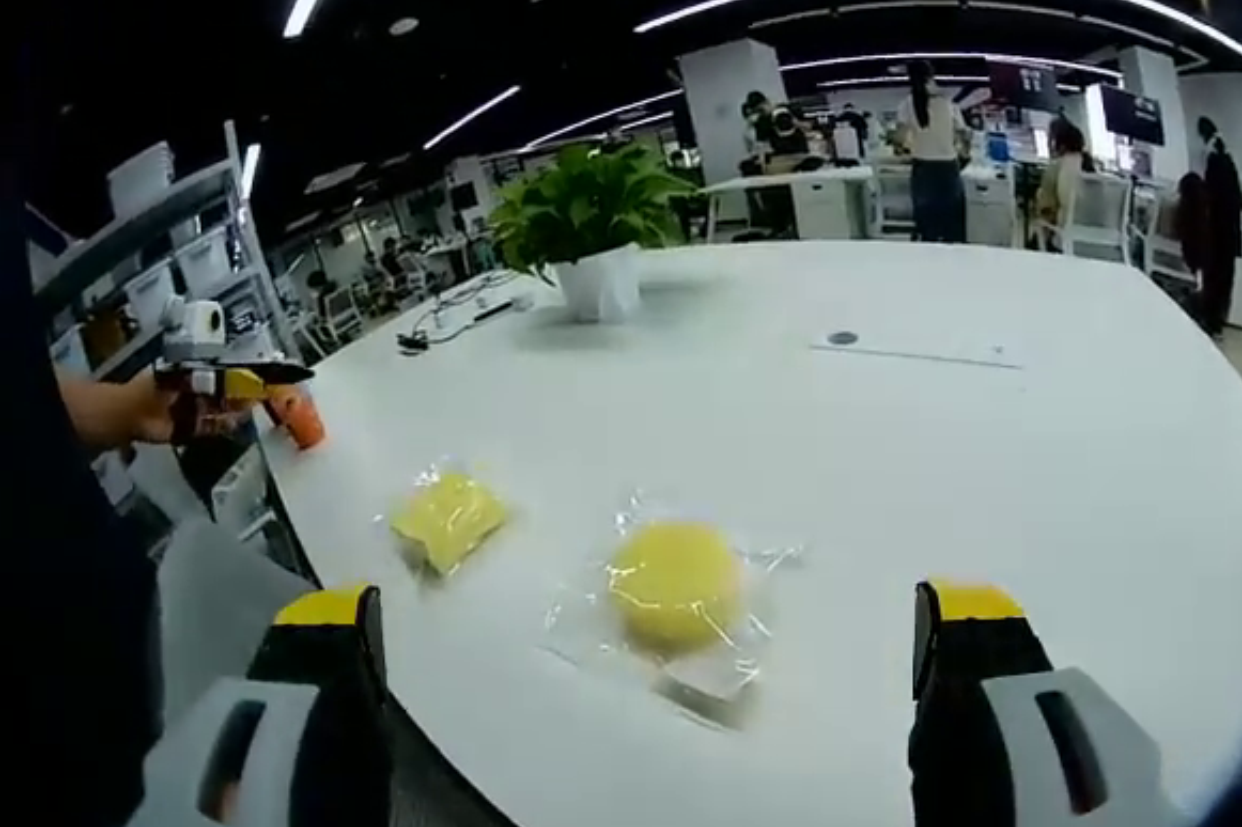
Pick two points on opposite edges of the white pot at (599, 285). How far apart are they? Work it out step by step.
Real span ≈ 13.4 cm
Edge pixels: (568, 298), (638, 279)
Span in pixels = √((638 − 568)² + (298 − 279)²) = 73 px
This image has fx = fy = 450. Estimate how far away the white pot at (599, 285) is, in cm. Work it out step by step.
Distance = focal length × real span / span in pixels = 450 × 13.4 / 73 = 82.6 cm
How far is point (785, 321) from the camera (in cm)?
64.1
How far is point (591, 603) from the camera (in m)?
0.290
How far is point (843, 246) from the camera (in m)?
0.961
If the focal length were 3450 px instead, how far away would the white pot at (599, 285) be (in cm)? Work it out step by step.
Distance = focal length × real span / span in pixels = 3450 × 13.4 / 73 = 633.3 cm
